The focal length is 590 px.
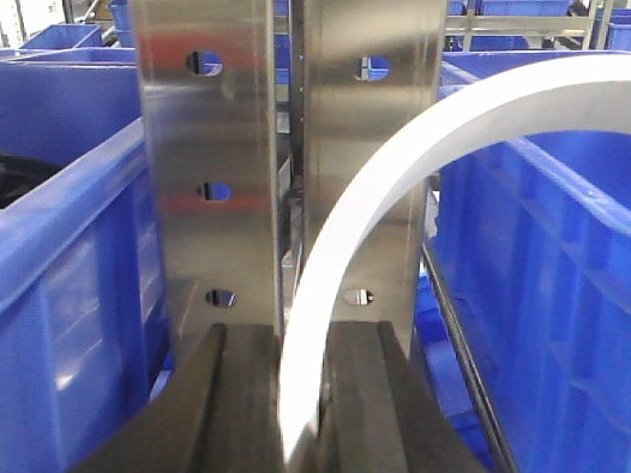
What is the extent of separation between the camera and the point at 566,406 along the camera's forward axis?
28.2 cm

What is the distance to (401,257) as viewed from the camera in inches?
10.42

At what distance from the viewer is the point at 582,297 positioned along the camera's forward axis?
0.858 feet

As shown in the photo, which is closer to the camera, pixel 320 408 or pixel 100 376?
pixel 320 408

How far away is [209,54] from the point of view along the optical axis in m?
0.195

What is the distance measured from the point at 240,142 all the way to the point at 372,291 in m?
0.121

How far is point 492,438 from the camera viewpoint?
1.209 ft

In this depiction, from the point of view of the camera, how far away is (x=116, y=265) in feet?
0.884

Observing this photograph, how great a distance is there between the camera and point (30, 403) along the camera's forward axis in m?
0.199

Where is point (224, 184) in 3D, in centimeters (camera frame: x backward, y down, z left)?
(-21.9, -1.9, 3.3)

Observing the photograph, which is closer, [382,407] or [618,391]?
[382,407]

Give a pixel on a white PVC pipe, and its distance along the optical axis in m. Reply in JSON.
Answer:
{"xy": [424, 154], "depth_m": 0.112}

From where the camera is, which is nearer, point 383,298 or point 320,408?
point 320,408

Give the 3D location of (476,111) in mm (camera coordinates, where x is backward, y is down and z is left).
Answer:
(-115, -24, -31)

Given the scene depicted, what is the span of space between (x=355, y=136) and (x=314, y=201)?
31 millimetres

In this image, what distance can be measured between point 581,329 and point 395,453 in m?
0.214

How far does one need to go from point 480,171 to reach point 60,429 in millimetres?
317

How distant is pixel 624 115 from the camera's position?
0.429 ft
